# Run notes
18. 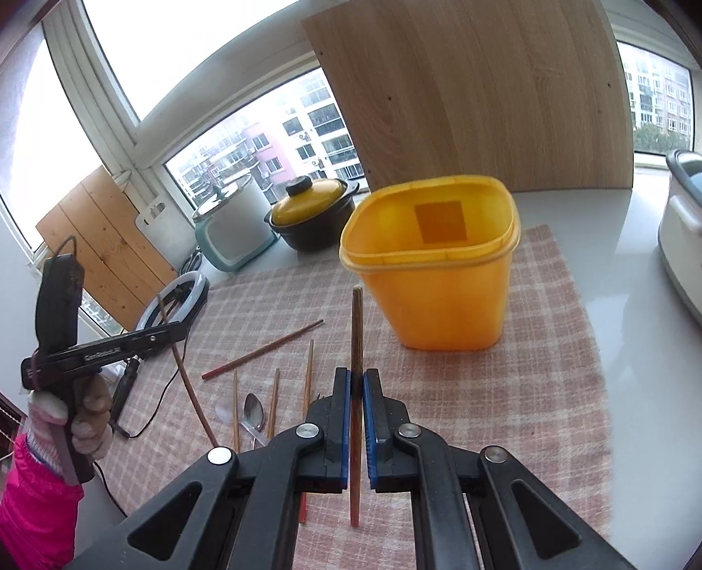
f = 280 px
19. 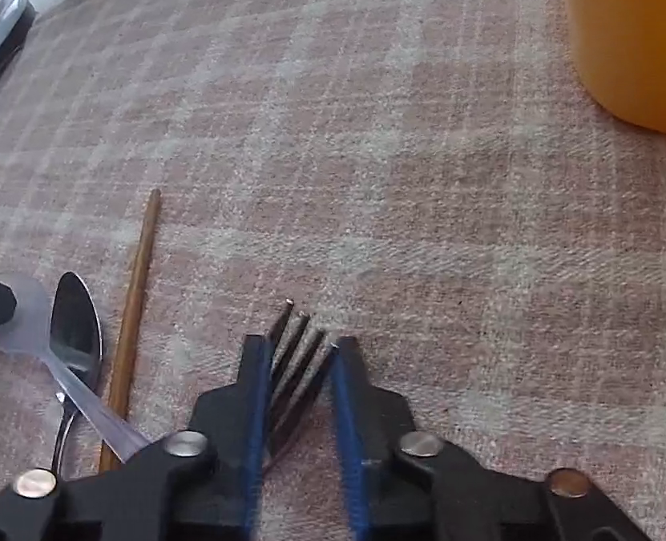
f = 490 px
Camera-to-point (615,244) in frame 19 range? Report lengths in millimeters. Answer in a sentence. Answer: In camera coordinates, point (615,244) in frame 19 has a depth of 115 millimeters.
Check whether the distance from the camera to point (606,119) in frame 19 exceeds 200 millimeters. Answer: no
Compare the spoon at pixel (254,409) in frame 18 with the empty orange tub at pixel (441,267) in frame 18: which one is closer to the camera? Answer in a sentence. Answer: From the camera's viewpoint, the closer of the spoon at pixel (254,409) in frame 18 and the empty orange tub at pixel (441,267) in frame 18 is the empty orange tub.
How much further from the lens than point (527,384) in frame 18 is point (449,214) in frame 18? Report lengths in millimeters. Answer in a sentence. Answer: Point (449,214) in frame 18 is farther from the camera than point (527,384) in frame 18 by 54 millimeters.
